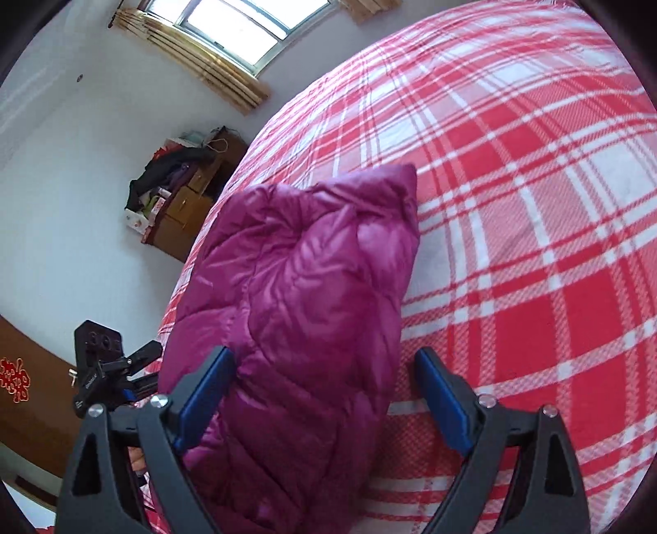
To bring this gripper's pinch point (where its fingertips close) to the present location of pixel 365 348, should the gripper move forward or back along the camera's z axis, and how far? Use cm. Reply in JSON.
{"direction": "back", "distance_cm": 2.5}

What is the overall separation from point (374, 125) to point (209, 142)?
236.3 centimetres

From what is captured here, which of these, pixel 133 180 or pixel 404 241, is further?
pixel 133 180

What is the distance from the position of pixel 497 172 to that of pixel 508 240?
0.053 metres

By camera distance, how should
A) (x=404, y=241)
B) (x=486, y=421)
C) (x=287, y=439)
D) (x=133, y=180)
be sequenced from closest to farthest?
(x=486, y=421) → (x=287, y=439) → (x=404, y=241) → (x=133, y=180)

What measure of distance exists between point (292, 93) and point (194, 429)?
8.268ft

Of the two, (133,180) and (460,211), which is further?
(133,180)

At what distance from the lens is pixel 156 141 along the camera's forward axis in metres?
1.961

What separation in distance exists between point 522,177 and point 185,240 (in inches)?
91.77

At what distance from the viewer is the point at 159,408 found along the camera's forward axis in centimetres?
6.5

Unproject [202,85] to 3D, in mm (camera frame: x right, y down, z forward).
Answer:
(-1195, -1900, 1709)

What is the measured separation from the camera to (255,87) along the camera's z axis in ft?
5.755

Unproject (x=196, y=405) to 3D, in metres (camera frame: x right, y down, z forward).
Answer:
(-0.048, 0.047, 0.077)

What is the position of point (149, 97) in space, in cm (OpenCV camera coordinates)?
(-188.6, -195.7, 166.8)

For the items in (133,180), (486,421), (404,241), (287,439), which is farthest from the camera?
(133,180)

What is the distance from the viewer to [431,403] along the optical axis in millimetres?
92

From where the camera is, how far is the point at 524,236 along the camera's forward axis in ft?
0.323

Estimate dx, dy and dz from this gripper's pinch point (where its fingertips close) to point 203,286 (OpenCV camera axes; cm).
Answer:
(-8.0, -3.1, 2.3)

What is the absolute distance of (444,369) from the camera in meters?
0.092

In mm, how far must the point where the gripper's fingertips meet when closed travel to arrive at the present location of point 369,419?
45

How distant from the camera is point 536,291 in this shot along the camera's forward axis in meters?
0.086

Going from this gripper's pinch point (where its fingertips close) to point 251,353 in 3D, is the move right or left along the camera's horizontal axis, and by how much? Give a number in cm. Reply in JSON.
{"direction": "left", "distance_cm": 3.5}

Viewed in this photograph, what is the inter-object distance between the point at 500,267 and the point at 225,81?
2.574 meters

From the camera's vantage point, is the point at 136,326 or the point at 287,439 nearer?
the point at 287,439

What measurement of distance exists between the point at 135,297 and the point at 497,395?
2.405 metres

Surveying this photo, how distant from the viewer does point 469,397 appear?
0.074 meters

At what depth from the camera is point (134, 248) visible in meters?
1.788
